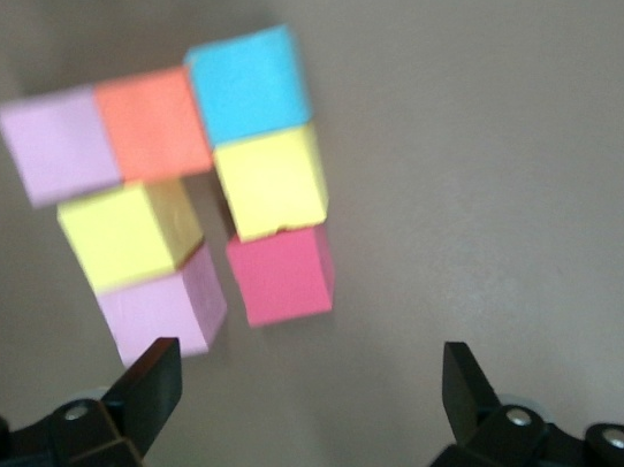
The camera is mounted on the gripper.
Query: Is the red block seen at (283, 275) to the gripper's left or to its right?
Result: left
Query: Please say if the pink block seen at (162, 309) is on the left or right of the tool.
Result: left
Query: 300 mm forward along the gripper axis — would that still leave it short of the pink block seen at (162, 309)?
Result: no
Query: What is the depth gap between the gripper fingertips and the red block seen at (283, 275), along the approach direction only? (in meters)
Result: 0.134 m
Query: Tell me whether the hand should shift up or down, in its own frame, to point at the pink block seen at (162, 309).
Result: down
